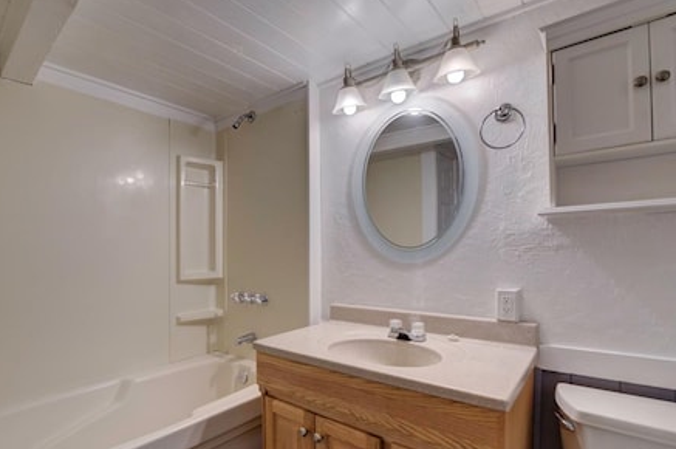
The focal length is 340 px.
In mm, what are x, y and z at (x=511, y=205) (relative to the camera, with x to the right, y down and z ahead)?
(682, -67, 1425)

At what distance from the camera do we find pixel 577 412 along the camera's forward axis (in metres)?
1.04

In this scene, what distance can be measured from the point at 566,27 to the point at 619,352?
1.12 m

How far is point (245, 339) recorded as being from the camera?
2111 millimetres

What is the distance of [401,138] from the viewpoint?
1700 mm

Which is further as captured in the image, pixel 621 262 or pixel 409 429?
pixel 621 262

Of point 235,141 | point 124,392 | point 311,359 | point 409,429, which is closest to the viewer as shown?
point 409,429

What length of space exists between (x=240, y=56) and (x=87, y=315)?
5.39 ft

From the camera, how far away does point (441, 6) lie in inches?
56.4

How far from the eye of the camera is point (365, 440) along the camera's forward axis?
3.59ft

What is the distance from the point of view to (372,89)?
1.81m

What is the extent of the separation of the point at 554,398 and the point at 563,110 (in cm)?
104

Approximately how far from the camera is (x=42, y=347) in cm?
163

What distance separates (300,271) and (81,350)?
1.30 m

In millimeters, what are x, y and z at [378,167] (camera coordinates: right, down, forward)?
(189, -274, 1764)

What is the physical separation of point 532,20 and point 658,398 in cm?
141

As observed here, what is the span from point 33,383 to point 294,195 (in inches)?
66.3

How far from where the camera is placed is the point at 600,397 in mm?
1107

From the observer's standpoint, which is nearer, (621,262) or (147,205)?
(621,262)

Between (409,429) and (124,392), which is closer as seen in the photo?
(409,429)

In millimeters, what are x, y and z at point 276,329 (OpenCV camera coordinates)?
(-407, 674, 2105)

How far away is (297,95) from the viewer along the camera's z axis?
210 centimetres

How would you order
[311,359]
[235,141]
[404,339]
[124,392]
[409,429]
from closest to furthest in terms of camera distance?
[409,429] → [311,359] → [404,339] → [124,392] → [235,141]
